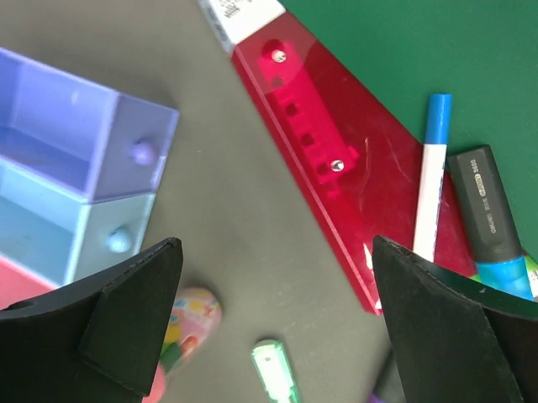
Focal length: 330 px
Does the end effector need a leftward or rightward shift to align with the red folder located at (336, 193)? right
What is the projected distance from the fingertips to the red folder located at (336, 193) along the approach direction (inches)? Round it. 3
